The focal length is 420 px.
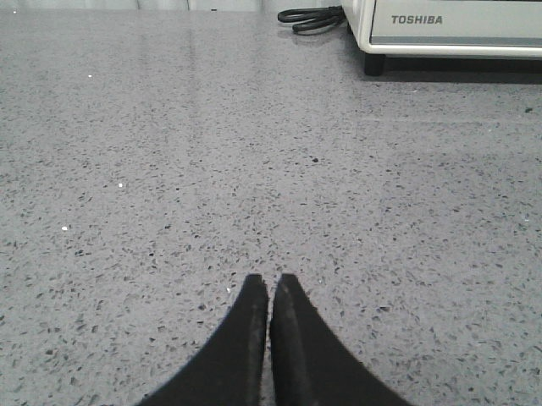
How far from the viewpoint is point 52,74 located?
15.57 inches

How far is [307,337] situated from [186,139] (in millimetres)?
230

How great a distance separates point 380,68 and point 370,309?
0.269m

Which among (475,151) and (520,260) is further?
(475,151)

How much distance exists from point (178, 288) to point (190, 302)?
0.40 inches

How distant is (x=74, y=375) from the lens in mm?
149

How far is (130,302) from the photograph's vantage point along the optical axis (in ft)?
0.575

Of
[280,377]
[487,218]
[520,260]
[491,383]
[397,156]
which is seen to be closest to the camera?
[280,377]

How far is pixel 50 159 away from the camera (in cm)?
26.9

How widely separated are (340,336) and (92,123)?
0.790ft

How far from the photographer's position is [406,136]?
29.2 centimetres

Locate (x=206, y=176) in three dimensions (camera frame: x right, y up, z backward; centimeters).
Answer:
(-4.0, 0.6, -25.3)

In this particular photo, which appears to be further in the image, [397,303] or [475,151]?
[475,151]

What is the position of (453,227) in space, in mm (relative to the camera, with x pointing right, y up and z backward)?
(92, -21, -213)

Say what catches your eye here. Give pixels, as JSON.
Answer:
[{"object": "black power cord", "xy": [312, 17]}]

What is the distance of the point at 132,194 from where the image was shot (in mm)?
237

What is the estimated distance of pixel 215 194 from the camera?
23.7 cm

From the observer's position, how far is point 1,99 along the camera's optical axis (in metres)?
0.347
